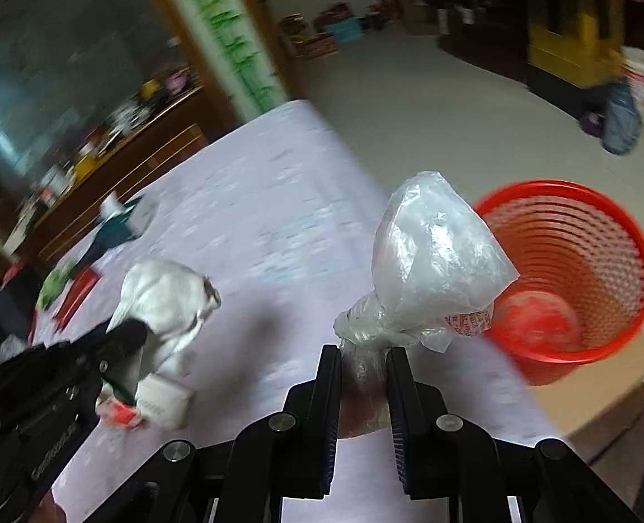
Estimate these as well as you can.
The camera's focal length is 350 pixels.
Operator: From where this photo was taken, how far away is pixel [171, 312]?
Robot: The camera is 7.6 inches from pixel [171, 312].
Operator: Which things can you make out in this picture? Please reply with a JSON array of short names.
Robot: ["black gripper", "clear plastic bag", "red basket", "table with a pale cover", "white bag", "wooden cabinet"]
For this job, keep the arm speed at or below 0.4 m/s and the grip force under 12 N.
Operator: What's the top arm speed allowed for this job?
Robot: 0.4 m/s
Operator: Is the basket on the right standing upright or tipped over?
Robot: It is standing upright.
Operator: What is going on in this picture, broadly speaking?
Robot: A black two-jawed gripper holds a crumpled translucent plastic bag over a table with a pale cover, with a red basket off to the right and a cluttered room behind.
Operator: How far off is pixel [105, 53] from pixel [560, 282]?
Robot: Looks like 171.5 inches.
